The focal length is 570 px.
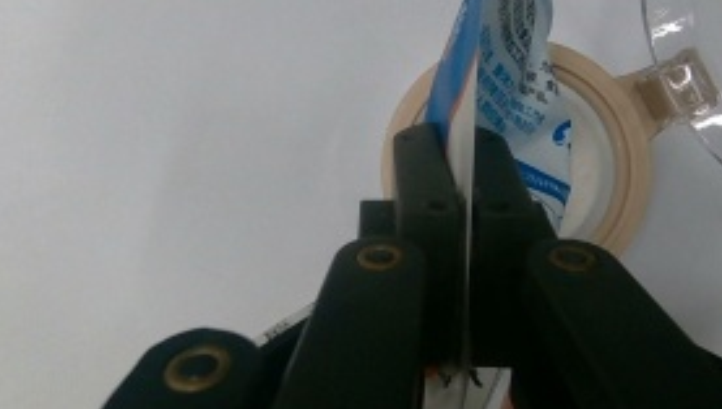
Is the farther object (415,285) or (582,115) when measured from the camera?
(582,115)

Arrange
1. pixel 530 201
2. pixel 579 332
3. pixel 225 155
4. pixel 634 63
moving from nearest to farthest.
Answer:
pixel 579 332 < pixel 530 201 < pixel 634 63 < pixel 225 155

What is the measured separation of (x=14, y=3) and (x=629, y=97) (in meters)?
0.29

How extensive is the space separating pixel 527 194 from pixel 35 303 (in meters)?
0.28

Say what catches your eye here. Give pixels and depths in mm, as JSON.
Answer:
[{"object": "round beige jar", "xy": [621, 162], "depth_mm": 160}]

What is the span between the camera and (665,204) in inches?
9.79

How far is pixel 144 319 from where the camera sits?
0.29 m

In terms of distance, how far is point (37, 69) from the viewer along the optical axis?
11.40 inches

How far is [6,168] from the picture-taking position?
296mm

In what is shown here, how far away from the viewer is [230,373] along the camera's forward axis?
6.2cm

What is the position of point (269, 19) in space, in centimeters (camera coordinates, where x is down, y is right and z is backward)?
(-8.8, -4.3, -26.9)

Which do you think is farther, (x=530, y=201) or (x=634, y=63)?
(x=634, y=63)

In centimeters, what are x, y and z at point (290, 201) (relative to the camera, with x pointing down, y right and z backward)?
(-0.1, -3.3, -27.3)

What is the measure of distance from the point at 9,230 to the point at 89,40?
0.10 meters

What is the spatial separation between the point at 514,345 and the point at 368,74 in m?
0.20

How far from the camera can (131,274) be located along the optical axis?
288 mm

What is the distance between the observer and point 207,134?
27.8 centimetres

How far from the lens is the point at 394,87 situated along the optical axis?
0.858ft
